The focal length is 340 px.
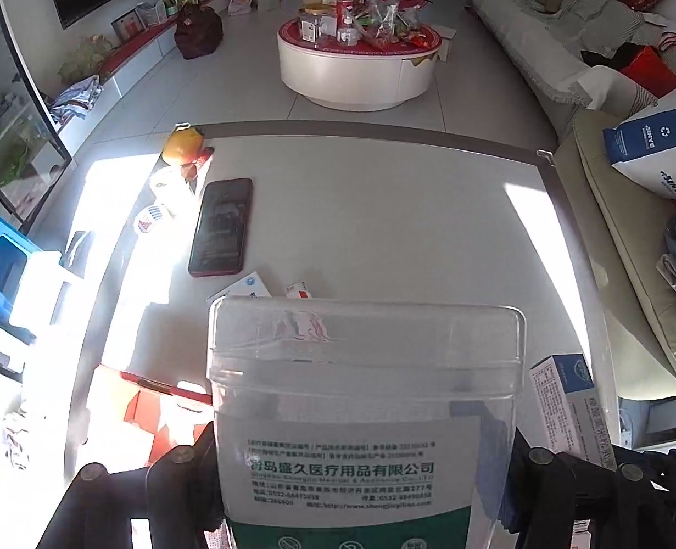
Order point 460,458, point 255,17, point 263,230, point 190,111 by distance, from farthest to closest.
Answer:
point 255,17
point 190,111
point 263,230
point 460,458

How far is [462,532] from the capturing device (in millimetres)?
61

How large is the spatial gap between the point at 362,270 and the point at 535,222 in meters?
0.300

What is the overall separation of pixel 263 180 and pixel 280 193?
4.1cm

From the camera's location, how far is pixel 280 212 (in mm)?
461

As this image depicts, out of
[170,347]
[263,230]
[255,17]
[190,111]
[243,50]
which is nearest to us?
[170,347]

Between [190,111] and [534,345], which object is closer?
[534,345]

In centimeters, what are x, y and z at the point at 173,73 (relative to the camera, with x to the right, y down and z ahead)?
(-107.6, -131.4, 171.2)

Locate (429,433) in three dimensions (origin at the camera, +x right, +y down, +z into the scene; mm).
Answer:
(20, 35, 67)

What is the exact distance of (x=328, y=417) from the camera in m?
0.069

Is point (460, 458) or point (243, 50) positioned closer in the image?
point (460, 458)

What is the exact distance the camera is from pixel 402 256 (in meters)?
0.431

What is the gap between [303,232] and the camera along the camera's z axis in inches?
17.56

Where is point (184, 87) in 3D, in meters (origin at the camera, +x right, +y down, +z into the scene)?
(-0.909, -1.103, 1.608)

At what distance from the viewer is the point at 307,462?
6.6 cm

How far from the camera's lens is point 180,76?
5.517ft

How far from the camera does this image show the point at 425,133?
567 millimetres

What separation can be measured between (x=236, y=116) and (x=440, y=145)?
3.996 feet

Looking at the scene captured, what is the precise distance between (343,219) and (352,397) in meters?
0.401

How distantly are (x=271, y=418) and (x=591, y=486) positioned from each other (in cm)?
8.5

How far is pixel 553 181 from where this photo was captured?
52.4 cm

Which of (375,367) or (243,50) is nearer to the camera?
(375,367)

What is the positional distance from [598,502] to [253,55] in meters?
2.360
